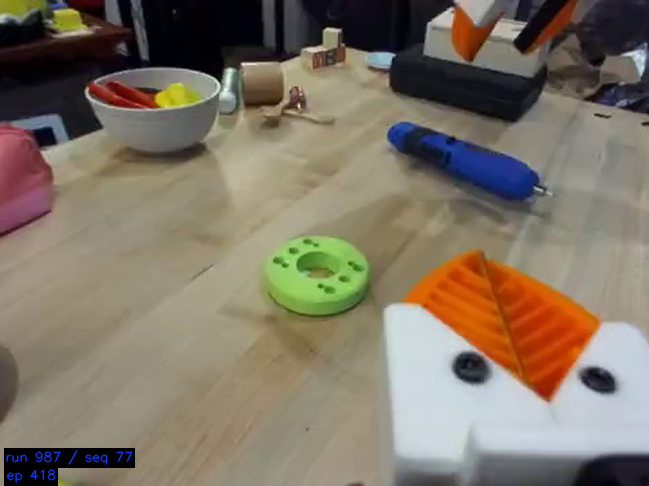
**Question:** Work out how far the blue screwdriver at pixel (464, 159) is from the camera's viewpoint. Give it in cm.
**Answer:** 57.1 centimeters

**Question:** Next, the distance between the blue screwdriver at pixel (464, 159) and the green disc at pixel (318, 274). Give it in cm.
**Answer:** 25.0 centimeters

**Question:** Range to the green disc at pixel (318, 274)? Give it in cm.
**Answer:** 43.8 centimeters

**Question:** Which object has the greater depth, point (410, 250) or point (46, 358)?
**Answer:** Point (410, 250)

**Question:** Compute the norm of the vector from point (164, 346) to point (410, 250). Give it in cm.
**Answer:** 23.8 centimeters

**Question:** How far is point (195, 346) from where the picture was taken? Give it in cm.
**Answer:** 37.5 centimeters

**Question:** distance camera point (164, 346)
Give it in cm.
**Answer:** 37.4 centimeters

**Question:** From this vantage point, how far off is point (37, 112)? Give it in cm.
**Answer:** 285.7 centimeters

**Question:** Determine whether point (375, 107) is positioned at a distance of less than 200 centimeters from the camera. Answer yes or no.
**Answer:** Yes

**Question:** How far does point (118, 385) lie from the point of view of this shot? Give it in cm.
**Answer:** 34.6 centimeters

